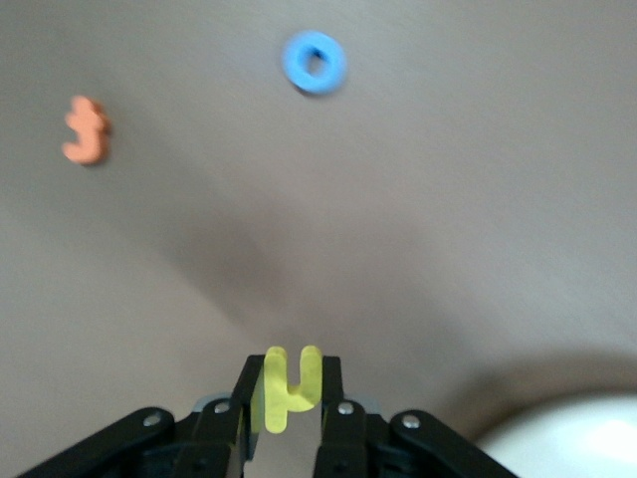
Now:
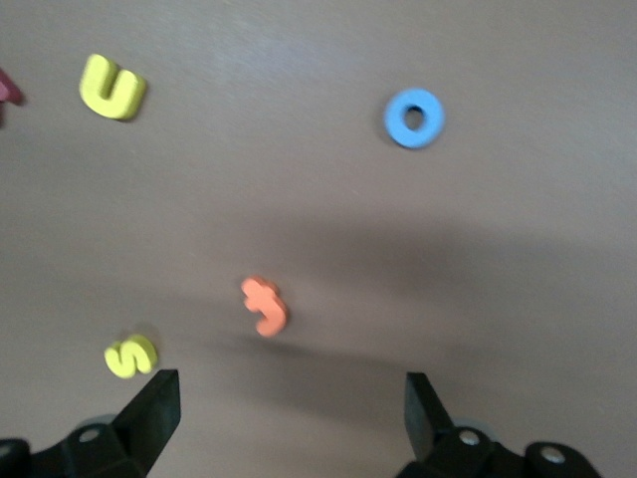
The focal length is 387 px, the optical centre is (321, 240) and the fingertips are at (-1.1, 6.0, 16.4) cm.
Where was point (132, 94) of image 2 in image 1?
out of view
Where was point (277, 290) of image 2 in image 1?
[106, 127]
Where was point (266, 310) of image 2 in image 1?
[83, 136]
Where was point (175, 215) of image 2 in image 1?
out of view
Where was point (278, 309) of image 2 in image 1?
[96, 144]
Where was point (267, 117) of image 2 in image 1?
out of view
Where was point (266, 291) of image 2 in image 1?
[94, 119]
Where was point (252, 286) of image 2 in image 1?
[83, 105]
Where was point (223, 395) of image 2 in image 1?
out of view
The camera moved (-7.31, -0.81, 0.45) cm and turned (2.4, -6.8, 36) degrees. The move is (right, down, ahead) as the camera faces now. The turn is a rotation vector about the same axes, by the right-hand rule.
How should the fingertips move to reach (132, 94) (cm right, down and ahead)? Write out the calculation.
Same point in image 1: out of view, so can't triangulate
Depth by eye ≈ 17.7 cm
Right of the camera = (x - centre x) × depth / focal length = (132 - 321) × 17.7 / 387 = -8.6 cm
Down from the camera = (y - centre y) × depth / focal length = (94 - 240) × 17.7 / 387 = -6.7 cm
From the fingertips = (right, down, depth) - fingertips = (-8.6, -6.7, 17.7) - (-1.1, 6.0, 16.4) = (-7.5, -12.7, 1.3) cm
Is that point where the fingertips would close? no
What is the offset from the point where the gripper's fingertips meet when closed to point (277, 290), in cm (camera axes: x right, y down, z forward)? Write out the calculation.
Same point in image 1: (106, 127)
Lens distortion: small
Without the rotation = (106, 127) rotated by (-2.4, 6.8, -36) degrees = (143, 274)
Disparity in x = 143 - 277 = -134 px
Pixels from centre = 143 - 321 = -178 px
Depth = (focal length × move right - pixels from centre × move ahead) / disparity = (387 × (-7.31) - (-178) × 0.45) / (-134) = (-2828.97 - (-80.1)) / (-134) = -2748.87 / (-134) = 20.5 cm
Right of the camera = (x - centre x) × depth / focal length = (277 - 321) × 20.5 / 387 = -2.3 cm
Down from the camera = (y - centre y) × depth / focal length = (290 - 240) × 20.5 / 387 = 2.6 cm
From the fingertips = (right, down, depth) - fingertips = (-2.3, 2.6, 20.5) - (-1.1, 6.0, 16.4) = (-1.2, -3.4, 4.1) cm
Is that point where the fingertips would close? no
